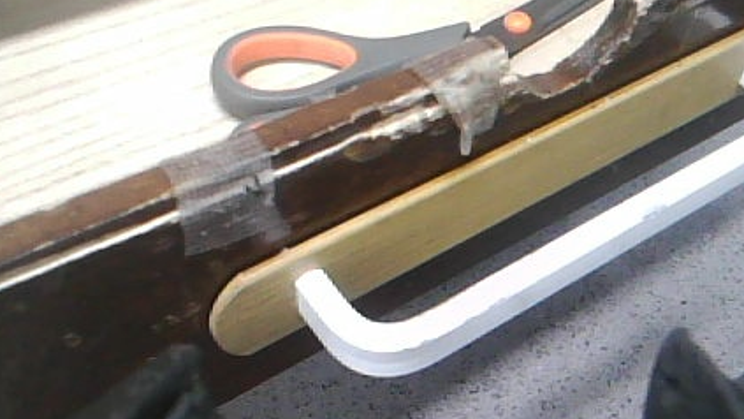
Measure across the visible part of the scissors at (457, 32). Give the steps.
Real size ≈ 14.1 cm
Opposite edges: (211, 81), (593, 6)
Size in the image = √((593 - 211)² + (81 - 6)²) = 389 px
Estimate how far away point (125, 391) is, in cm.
9.4
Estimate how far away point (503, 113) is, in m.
0.205
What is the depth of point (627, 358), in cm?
35.6
